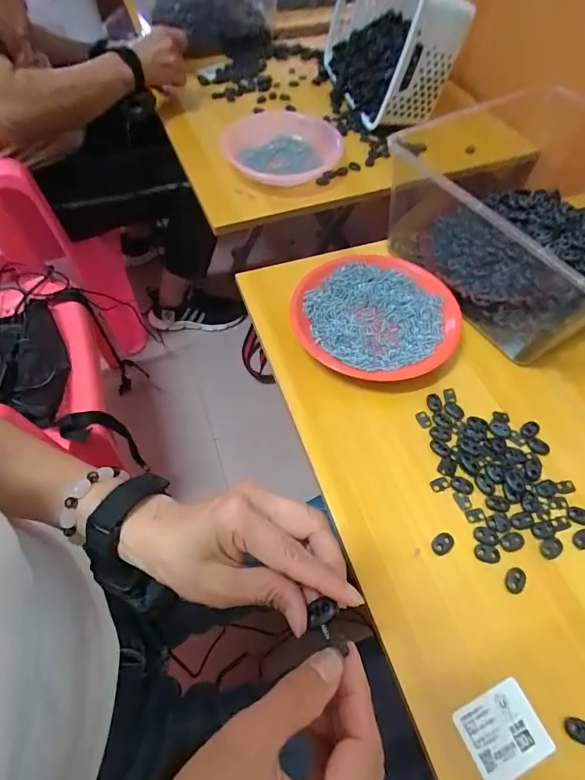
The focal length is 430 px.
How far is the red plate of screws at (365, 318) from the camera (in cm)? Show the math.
Edge pixels: (289, 317), (462, 317)
Physical span: about 20.6 cm
Span in the image = 462 - 289 = 173 px
Depth = focal length * physical span / span in the image = 430 * 20.6 / 173 = 51.2 cm
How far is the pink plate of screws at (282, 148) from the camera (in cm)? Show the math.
Edge pixels: (221, 148), (343, 148)
Physical span: about 20.3 cm
Span in the image = 343 - 221 = 122 px
Depth = focal length * physical span / span in the image = 430 * 20.3 / 122 = 71.5 cm
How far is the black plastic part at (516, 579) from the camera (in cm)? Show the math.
Edge pixels: (515, 567), (515, 595)
Physical span: about 2.4 cm
Span in the image = 595 - 567 = 28 px
Depth = focal length * physical span / span in the image = 430 * 2.4 / 28 = 36.9 cm
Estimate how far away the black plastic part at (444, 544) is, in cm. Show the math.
Edge pixels: (442, 532), (442, 556)
Physical span: about 2.1 cm
Span in the image = 556 - 532 = 24 px
Depth = focal length * physical span / span in the image = 430 * 2.1 / 24 = 37.6 cm
